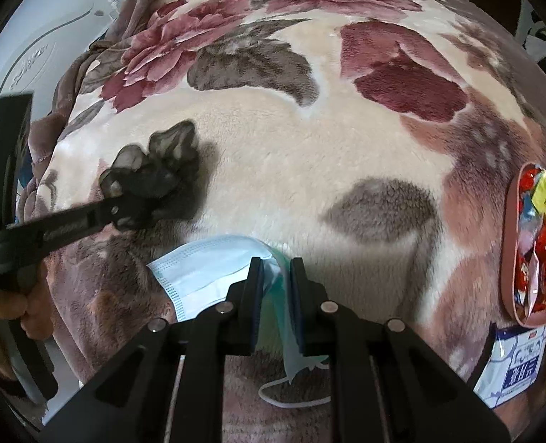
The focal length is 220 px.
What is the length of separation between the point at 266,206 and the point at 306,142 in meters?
0.06

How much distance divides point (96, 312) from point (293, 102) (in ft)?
1.06

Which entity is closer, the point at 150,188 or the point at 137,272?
the point at 150,188

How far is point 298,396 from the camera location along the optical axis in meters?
0.11

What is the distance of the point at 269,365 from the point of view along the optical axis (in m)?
0.13

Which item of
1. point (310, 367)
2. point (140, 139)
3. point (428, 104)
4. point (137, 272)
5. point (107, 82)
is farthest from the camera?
point (107, 82)

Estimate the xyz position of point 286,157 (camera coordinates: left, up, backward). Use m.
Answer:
(-0.011, 0.053, -0.175)

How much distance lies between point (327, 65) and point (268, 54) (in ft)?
0.32

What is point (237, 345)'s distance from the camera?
0.207 ft

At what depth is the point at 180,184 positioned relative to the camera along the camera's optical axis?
175 mm

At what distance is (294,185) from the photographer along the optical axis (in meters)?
0.17

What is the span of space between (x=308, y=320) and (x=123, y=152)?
182 mm

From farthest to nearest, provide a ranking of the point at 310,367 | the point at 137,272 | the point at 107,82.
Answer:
the point at 107,82
the point at 137,272
the point at 310,367

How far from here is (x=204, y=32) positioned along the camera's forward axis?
38.2cm

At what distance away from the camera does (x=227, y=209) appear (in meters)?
0.18

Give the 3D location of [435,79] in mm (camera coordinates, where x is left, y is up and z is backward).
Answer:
(-190, 163, -162)

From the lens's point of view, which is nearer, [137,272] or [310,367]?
[310,367]

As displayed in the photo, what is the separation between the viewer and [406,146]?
0.461 ft

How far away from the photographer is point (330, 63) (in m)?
0.21

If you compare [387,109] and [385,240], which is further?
[387,109]

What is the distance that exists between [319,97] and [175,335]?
0.23 meters

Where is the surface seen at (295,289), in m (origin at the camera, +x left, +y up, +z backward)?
(-0.009, -0.029, -0.089)

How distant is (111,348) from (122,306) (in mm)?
61
